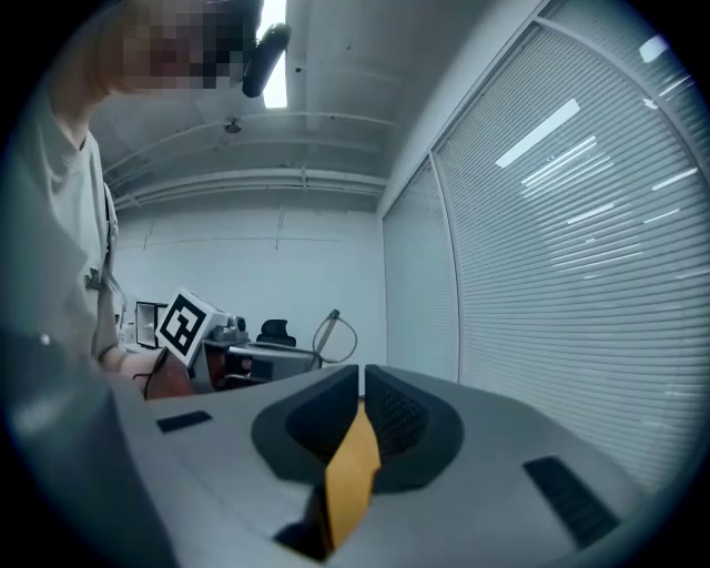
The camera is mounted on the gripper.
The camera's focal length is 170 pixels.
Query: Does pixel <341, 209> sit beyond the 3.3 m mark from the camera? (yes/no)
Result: No.
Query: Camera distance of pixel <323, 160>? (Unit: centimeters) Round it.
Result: ~216 cm.
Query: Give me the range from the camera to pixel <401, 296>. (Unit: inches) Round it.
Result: ~61 in.
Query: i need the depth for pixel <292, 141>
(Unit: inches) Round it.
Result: ~67 in.
